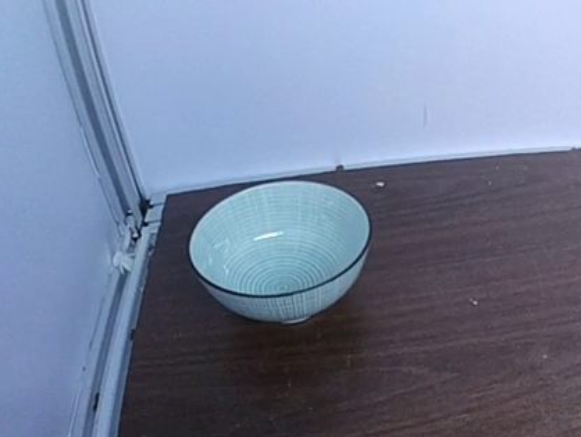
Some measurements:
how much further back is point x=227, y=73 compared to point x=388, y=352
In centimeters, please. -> 14.6 cm
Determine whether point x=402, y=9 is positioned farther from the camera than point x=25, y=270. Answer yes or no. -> yes
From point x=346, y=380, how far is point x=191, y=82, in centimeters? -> 30.0 cm
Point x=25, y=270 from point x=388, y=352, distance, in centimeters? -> 23.8 cm
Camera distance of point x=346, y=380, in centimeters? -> 26.0 cm
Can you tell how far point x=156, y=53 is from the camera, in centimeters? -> 40.2 cm
